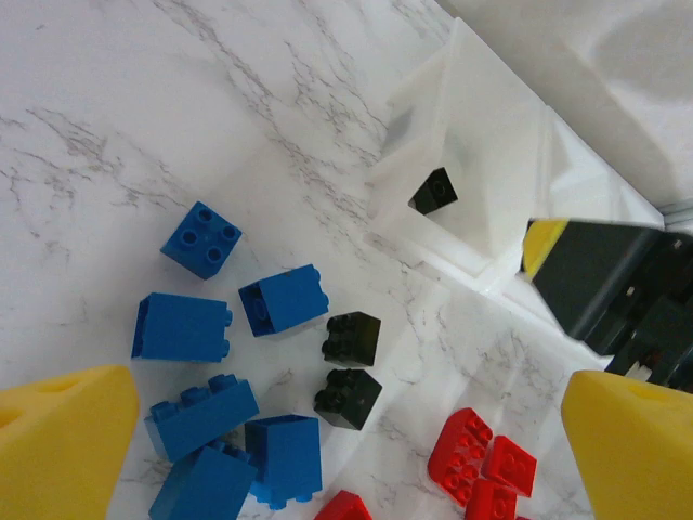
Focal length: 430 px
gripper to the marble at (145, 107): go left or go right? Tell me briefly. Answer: Left for the marble at (145, 107).
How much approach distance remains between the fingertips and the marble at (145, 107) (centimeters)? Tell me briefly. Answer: Still 19.5cm.
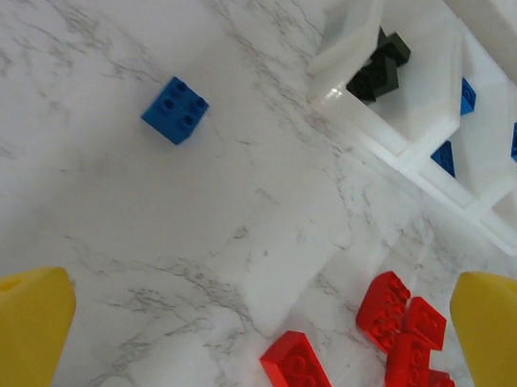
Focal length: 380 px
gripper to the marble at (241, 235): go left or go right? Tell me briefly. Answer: Left for the marble at (241, 235).
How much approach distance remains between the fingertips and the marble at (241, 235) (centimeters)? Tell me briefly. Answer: Still 14.9cm.
